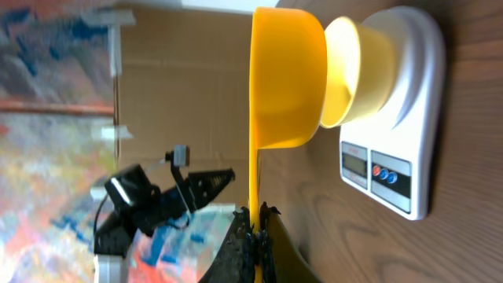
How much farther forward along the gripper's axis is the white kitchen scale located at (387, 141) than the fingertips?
Roughly 183 mm
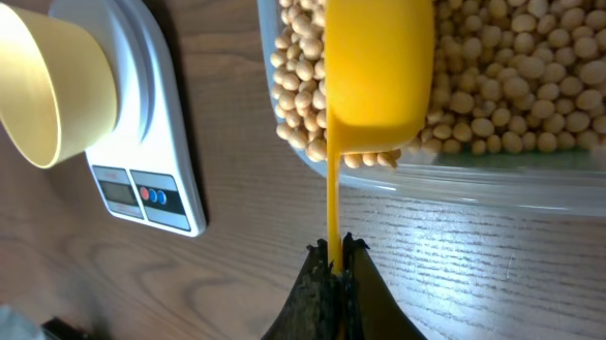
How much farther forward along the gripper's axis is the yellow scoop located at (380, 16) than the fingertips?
Roughly 33 mm
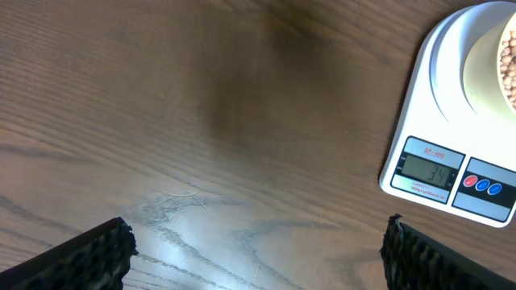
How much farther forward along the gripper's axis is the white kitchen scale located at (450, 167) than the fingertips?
Roughly 158 mm
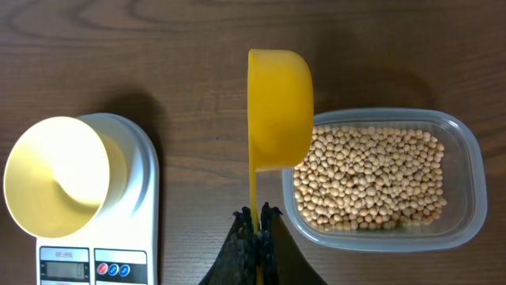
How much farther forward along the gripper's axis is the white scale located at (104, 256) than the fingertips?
Roughly 141 mm
